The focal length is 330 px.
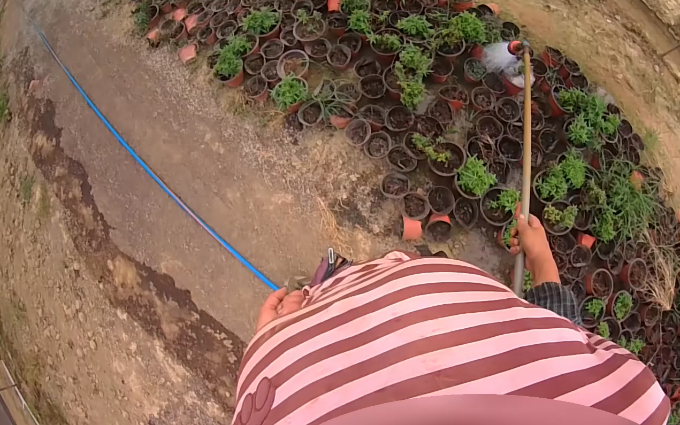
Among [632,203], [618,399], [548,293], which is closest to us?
[618,399]

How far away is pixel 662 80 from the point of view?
1.320 metres

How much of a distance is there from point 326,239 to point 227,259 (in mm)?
507

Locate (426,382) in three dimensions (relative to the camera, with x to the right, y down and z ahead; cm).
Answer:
(5.0, 10.3, 17.6)

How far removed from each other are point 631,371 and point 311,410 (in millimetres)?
229

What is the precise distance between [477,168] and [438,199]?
0.741ft

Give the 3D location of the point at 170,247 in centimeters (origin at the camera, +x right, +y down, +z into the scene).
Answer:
(-91.7, 15.4, 160.0)

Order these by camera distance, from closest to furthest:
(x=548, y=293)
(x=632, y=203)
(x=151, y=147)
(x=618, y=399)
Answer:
(x=618, y=399)
(x=548, y=293)
(x=632, y=203)
(x=151, y=147)

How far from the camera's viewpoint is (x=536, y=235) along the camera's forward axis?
21.46 inches

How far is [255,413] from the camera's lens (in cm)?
21.4

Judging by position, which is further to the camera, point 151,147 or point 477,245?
point 151,147

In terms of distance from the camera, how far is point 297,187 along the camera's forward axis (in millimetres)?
1512

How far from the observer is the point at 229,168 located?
5.120 ft

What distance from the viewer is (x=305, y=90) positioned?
55.66 inches

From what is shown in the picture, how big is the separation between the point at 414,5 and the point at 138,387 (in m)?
2.749

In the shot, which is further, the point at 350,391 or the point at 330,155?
the point at 330,155

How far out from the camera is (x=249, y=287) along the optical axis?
150.4 centimetres

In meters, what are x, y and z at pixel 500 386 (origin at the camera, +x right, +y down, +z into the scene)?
(0.092, 0.102, 0.157)

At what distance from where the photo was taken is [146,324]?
5.289ft

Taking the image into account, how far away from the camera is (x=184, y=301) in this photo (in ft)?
5.198

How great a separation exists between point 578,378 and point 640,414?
0.055 m

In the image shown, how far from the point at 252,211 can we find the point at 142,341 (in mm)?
1080

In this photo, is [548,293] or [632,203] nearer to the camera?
[548,293]
